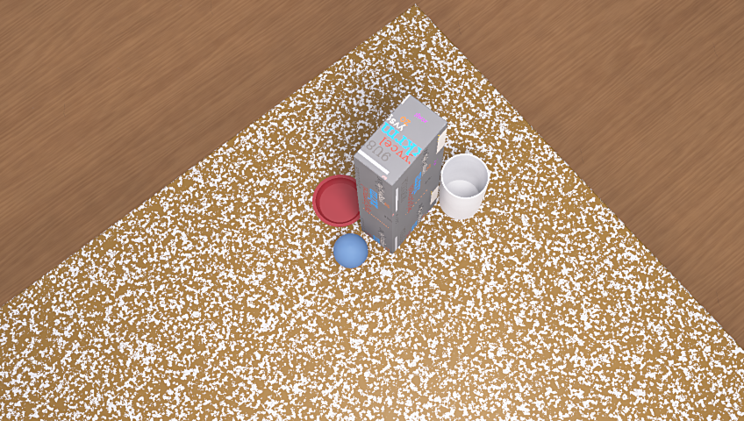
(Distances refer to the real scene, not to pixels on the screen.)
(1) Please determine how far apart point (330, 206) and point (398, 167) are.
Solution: 253 mm
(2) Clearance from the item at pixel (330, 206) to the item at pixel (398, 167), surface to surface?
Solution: 9 mm
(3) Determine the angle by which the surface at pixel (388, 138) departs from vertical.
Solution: 90°
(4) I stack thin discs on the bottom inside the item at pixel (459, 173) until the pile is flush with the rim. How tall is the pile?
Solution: 78 mm
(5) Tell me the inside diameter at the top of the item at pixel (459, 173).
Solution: 51 mm
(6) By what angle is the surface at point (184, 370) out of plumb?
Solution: 90°
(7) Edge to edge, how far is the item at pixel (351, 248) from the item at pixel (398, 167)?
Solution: 11 mm
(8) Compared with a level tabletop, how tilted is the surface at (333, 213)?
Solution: 0°
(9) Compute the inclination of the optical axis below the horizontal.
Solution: 72°
